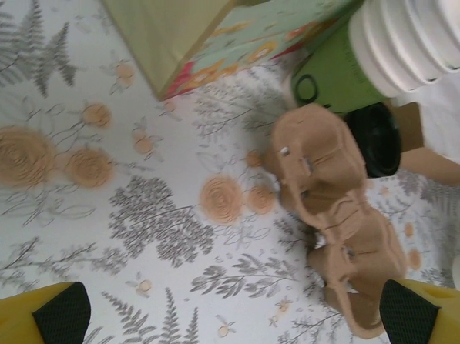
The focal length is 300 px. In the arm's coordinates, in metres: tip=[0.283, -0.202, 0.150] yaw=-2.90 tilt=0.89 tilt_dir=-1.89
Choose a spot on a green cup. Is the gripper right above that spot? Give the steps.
Green cup: pixel (330, 80)
Going straight down, the gripper lands at: (124, 281)
Error right in the image ≈ 0.150 m
Error up in the image ≈ 0.169 m
Image right, in the arm's axes = (cos(yaw), sin(yaw)) = (cos(-2.90), sin(-2.90)) = (-0.971, -0.239)
Image up, in the arm's axes = (-sin(yaw), cos(yaw)) = (0.239, -0.971)
Move = error right * image right + error up * image up = 0.150 * (-0.971, -0.239) + 0.169 * (0.239, -0.971) = (-0.105, -0.200) m
Goal = tip + move = (0.283, -0.202) + (-0.105, -0.200) = (0.178, -0.402) m
Length of the move = sqrt((-0.105)^2 + (-0.200)^2) = 0.226 m
Lined up (within 0.02 m)? 0.226 >= 0.02, so no
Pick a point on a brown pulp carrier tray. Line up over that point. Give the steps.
Brown pulp carrier tray: pixel (313, 157)
Going straight down, the gripper lands at: (124, 281)
Error right in the image ≈ 0.178 m
Error up in the image ≈ 0.118 m
Image right, in the arm's axes = (cos(yaw), sin(yaw)) = (cos(-2.90), sin(-2.90)) = (-0.971, -0.239)
Image up, in the arm's axes = (-sin(yaw), cos(yaw)) = (0.239, -0.971)
Move = error right * image right + error up * image up = 0.178 * (-0.971, -0.239) + 0.118 * (0.239, -0.971) = (-0.145, -0.157) m
Goal = tip + move = (0.283, -0.202) + (-0.145, -0.157) = (0.138, -0.359) m
Length of the move = sqrt((-0.145)^2 + (-0.157)^2) = 0.214 m
Lined up to begin with (within 0.02 m)? 0.214 >= 0.02, so no
